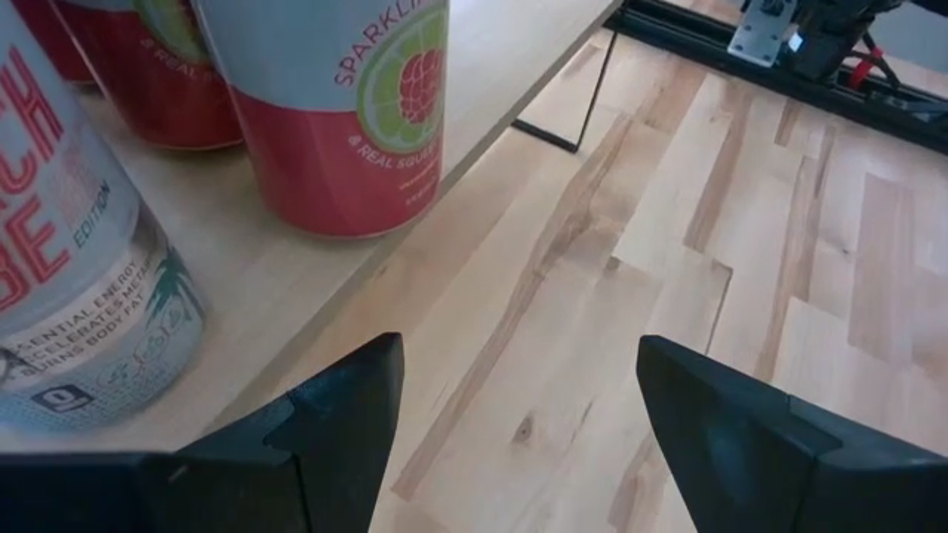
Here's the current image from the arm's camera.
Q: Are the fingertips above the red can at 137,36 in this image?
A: No.
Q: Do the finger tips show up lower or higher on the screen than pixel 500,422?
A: Higher.
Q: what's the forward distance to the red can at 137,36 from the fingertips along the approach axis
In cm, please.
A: 6.1 cm.
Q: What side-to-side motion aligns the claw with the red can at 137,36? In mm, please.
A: 113 mm to the left.
